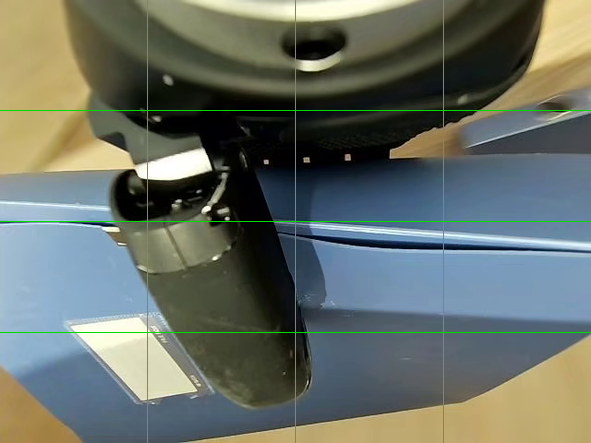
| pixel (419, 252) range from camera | 83 mm |
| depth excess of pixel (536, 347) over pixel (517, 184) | 29 mm |
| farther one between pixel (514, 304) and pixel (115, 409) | pixel (115, 409) |
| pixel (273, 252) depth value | 69 mm |
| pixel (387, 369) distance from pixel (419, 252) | 83 mm |
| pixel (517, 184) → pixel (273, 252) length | 81 mm |
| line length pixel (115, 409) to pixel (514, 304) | 233 mm |
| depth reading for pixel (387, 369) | 138 mm |
